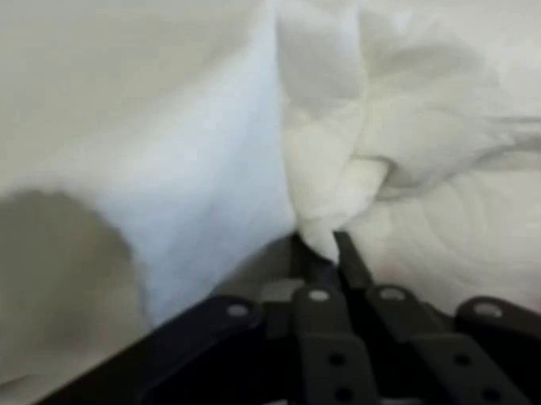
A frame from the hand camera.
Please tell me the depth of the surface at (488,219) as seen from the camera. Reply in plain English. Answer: From the lens, the surface at (488,219) is about 6.5 inches away.
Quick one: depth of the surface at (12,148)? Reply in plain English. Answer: In camera coordinates, the surface at (12,148) has a depth of 5.7 inches.
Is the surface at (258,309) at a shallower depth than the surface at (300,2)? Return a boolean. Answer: true
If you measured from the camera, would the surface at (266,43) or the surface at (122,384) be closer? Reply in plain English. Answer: From the camera's viewpoint, the closer of the surface at (266,43) and the surface at (122,384) is the surface at (122,384).
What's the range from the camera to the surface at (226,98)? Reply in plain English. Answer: From the lens, the surface at (226,98) is about 5.6 inches away.
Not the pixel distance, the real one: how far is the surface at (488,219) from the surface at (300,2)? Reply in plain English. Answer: distance from the surface at (488,219) to the surface at (300,2) is roughly 3.1 inches
